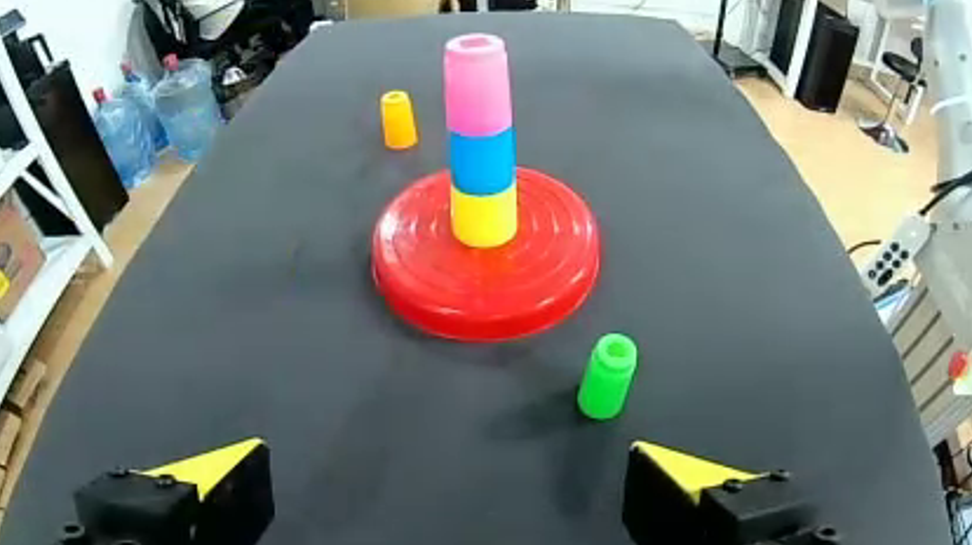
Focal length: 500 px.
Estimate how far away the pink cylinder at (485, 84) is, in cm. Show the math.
True size ≈ 3.7 cm
Edges: (444, 84), (508, 84)
Size in the image = 508 - 444 = 64 px
Distance from the camera = focal length · true size / size in the image = 500 · 3.7 / 64 = 28.9 cm
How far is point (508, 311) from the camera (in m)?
0.312
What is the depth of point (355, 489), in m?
0.255
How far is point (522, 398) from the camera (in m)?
0.289
